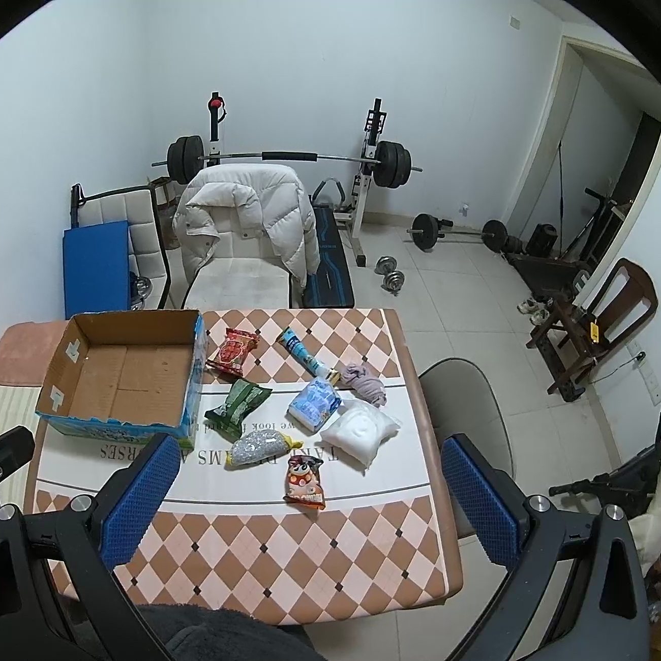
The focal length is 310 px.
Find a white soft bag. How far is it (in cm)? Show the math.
Pixel: (359, 430)
Edges: (339, 415), (379, 444)
Apparent size = sqrt((379 - 339)**2 + (444 - 415)**2) = 49 px
Real size ~ 9.0 cm
Depth = focal length * real size / apparent size = 310 * 9.0 / 49 = 56.9 cm
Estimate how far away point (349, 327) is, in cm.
75.1
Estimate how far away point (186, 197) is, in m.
1.12
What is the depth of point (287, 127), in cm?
177.7
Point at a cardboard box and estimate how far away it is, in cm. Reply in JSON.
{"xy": [124, 375], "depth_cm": 60.0}
